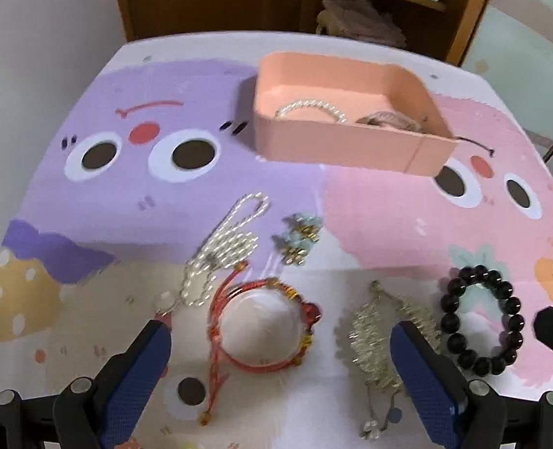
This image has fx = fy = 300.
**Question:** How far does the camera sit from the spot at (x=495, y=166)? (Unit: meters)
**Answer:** That's 0.285 meters.

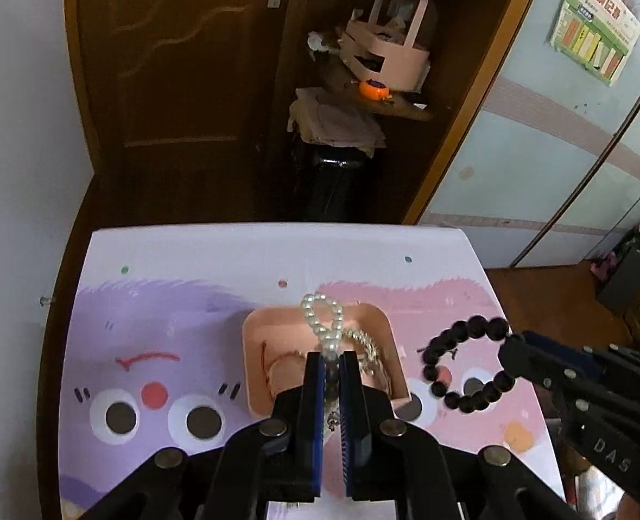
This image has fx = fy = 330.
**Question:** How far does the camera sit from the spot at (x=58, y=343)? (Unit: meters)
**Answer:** That's 0.859 meters.

